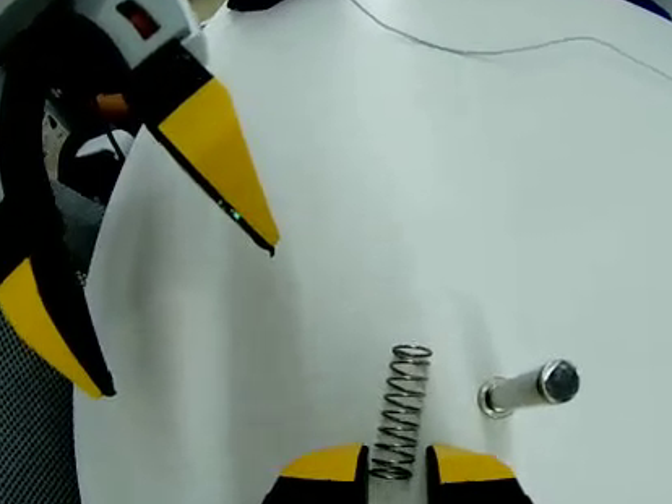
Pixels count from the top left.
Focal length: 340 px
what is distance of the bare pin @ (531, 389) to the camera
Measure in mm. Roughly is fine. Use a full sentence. In camera coordinates, the bare pin @ (531, 389) has a depth of 70 mm.
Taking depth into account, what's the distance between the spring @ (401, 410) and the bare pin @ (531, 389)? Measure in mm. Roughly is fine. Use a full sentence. The segment joining the spring @ (401, 410) and the bare pin @ (531, 389) has a length of 60 mm.
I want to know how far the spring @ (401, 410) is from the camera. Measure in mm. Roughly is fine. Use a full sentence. The spring @ (401, 410) lies at roughly 118 mm from the camera.
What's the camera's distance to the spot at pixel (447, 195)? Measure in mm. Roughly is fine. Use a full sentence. The depth of the spot at pixel (447, 195) is 163 mm.
